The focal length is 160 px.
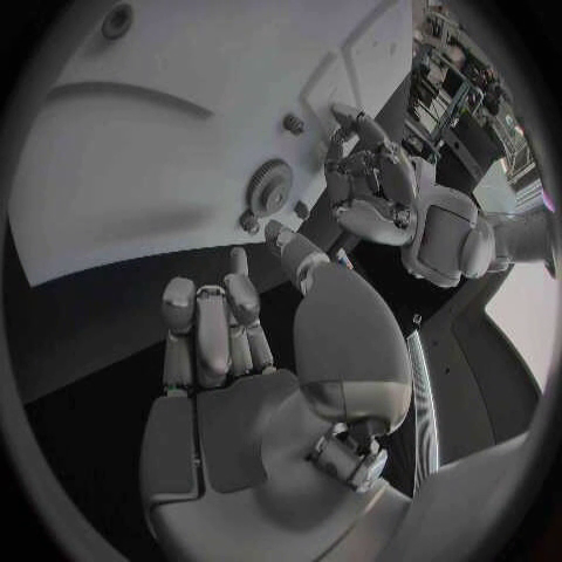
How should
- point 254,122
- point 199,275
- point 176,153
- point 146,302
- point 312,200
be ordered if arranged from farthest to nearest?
point 312,200 → point 199,275 → point 146,302 → point 254,122 → point 176,153

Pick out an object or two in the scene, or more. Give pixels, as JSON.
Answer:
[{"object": "palm", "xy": [216, 322]}]

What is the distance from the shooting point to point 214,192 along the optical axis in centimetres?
12.6

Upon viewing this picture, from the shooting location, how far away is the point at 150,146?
65 mm

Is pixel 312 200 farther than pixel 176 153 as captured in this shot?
Yes

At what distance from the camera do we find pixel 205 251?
6.44 inches

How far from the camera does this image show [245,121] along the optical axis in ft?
0.327

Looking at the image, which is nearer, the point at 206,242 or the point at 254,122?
the point at 254,122

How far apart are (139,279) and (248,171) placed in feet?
0.432

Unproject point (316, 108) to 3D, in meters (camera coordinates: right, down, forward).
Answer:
(0.047, -0.156, 0.135)

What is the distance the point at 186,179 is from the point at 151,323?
0.146 metres

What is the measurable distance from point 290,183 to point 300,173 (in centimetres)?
3.8

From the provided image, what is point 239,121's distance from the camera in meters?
0.097

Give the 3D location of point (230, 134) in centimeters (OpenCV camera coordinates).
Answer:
(-3.5, -9.1, 9.9)

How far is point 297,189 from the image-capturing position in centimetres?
22.0

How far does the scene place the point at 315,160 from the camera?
0.665 ft

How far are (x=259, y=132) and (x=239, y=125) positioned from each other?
0.88 inches

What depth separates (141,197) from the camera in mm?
79
